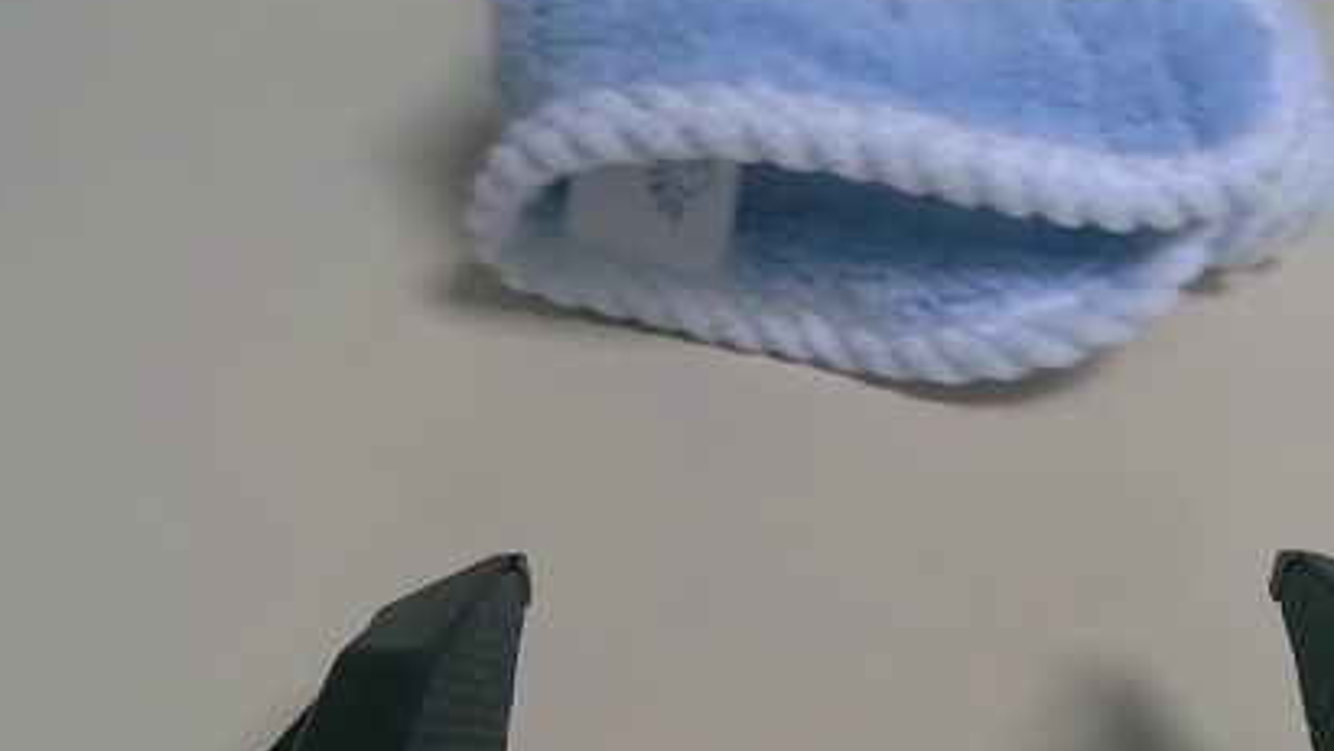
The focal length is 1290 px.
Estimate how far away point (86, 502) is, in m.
0.175
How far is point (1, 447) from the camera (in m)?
0.180
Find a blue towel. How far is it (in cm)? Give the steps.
Pixel: (896, 69)
Edges: (493, 40), (1333, 103)
Apparent span = √((1333 - 493)² + (103 - 40)²) = 842 px
Real span ≈ 12.2 cm
Depth = focal length · real span / apparent span = 1290 · 12.2 / 842 = 18.7 cm
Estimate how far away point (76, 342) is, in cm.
19.5
